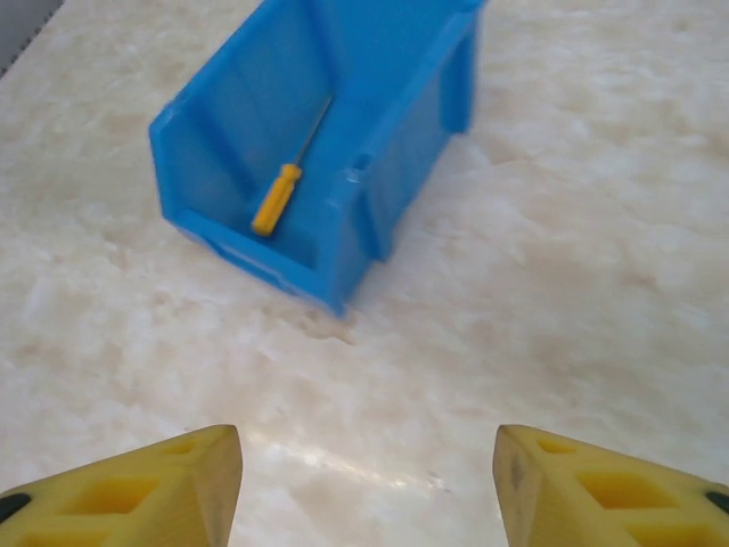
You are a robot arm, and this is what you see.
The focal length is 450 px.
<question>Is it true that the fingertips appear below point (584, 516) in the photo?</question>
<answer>no</answer>
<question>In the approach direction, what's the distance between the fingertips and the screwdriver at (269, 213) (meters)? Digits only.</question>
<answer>0.275</answer>
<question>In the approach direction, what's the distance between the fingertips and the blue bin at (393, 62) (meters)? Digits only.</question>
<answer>0.346</answer>
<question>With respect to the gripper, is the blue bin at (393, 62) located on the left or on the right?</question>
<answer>right</answer>
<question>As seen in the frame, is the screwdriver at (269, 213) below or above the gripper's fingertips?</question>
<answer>above</answer>
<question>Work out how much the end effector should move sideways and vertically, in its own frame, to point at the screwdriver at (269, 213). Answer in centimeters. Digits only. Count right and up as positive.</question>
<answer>[-7.5, -3.6]</answer>
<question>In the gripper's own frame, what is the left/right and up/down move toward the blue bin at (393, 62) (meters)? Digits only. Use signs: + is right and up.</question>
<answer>[0.025, 0.073]</answer>
